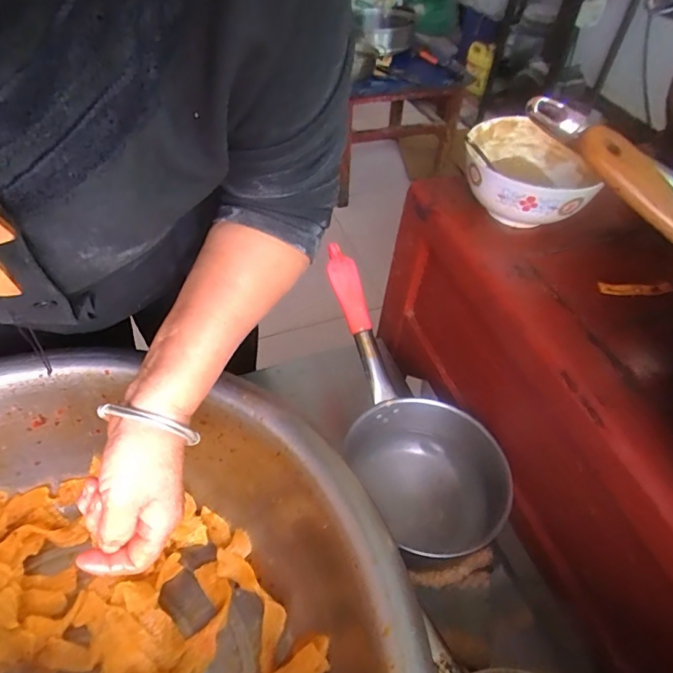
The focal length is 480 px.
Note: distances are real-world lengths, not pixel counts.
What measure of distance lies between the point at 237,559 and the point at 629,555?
0.340 metres

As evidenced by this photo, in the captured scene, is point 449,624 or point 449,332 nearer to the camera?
point 449,624

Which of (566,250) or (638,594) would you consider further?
(566,250)

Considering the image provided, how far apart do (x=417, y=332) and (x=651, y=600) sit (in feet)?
1.157

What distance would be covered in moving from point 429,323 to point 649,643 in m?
0.350

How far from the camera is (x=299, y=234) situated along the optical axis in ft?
1.276

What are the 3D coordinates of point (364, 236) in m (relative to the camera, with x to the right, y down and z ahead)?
(0.048, -0.170, 0.818)

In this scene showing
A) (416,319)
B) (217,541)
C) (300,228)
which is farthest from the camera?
(416,319)

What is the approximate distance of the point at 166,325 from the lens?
371mm

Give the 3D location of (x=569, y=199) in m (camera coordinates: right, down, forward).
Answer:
(0.207, -0.121, 0.426)

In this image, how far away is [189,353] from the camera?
346 millimetres

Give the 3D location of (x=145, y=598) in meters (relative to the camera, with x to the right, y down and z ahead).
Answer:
(-0.171, 0.235, 0.431)

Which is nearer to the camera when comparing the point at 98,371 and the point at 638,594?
the point at 638,594

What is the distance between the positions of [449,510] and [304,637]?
193 mm

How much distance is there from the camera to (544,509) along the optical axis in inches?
17.59

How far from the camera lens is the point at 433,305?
0.554 meters

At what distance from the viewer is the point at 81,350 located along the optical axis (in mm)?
443

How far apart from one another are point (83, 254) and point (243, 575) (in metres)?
0.343

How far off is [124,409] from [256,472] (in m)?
0.156

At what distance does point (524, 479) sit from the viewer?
46.7 centimetres

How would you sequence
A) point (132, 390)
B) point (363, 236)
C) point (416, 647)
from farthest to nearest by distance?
point (363, 236) > point (132, 390) > point (416, 647)

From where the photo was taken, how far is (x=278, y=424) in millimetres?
406

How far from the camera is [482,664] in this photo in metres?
0.431
